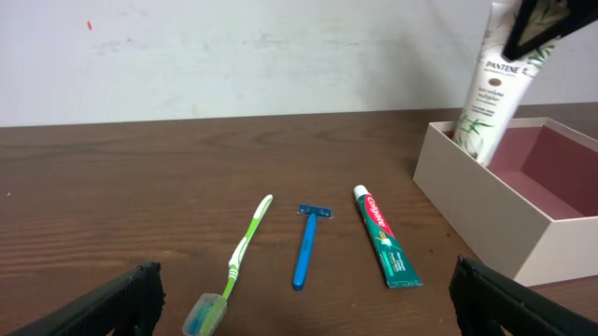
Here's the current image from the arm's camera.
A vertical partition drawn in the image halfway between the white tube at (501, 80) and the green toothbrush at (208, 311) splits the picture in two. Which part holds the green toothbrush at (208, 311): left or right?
Left
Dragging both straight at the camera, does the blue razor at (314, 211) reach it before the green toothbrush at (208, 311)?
No
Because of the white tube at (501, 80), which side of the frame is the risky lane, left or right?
Right
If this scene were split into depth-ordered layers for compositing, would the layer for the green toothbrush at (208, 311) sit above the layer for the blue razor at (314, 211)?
Yes
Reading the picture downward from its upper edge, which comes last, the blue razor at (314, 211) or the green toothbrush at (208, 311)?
The green toothbrush
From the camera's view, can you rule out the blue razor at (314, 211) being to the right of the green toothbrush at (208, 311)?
No
